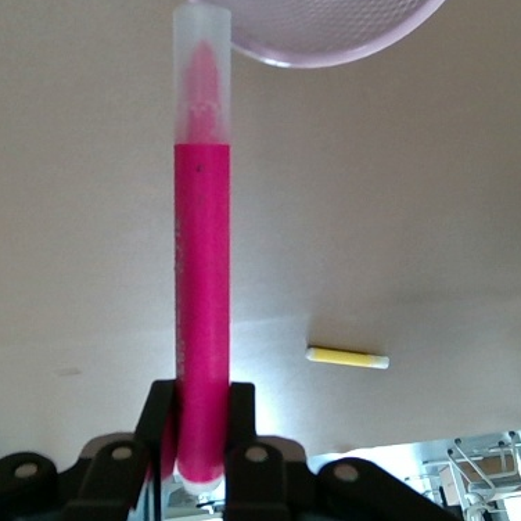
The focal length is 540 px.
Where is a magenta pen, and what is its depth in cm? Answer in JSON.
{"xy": [202, 245], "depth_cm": 13.8}
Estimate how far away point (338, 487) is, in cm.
10.6
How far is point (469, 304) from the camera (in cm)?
59.6
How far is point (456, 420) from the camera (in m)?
1.059
